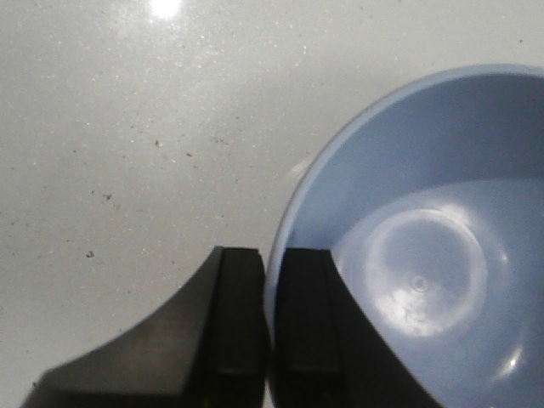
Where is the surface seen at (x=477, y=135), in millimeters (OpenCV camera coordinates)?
(70, -17, 143)

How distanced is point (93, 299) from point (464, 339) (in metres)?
0.144

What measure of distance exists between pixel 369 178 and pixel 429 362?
0.076m

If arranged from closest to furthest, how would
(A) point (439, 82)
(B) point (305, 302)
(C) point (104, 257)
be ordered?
(B) point (305, 302) < (A) point (439, 82) < (C) point (104, 257)

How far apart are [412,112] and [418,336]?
3.51 inches

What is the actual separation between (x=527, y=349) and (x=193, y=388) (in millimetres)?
147

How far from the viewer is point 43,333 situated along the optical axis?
0.525 ft

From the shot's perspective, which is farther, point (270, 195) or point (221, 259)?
point (270, 195)

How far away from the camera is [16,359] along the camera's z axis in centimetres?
15.9

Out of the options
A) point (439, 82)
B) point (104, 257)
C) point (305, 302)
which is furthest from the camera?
point (104, 257)

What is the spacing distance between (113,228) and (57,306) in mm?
36

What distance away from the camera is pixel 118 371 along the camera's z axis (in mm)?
62

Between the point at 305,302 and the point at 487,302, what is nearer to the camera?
the point at 305,302

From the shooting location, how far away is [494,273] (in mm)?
164

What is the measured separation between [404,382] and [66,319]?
5.41 inches

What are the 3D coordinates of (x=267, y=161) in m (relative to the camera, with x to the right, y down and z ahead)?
(-0.002, -0.010, 0.169)

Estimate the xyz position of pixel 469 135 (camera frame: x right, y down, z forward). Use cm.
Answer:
(6.7, -1.7, 14.3)

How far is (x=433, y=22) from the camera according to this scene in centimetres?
17.6

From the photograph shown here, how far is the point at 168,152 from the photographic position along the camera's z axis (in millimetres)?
167

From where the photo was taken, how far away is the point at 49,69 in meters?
0.166

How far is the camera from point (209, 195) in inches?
6.57

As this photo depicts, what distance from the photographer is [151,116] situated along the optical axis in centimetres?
16.7
